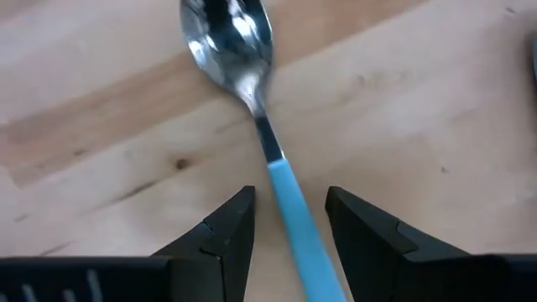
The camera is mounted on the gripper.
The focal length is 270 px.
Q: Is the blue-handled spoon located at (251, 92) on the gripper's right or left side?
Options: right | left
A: left
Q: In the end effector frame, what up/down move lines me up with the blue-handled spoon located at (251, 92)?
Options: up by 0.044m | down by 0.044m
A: up by 0.044m
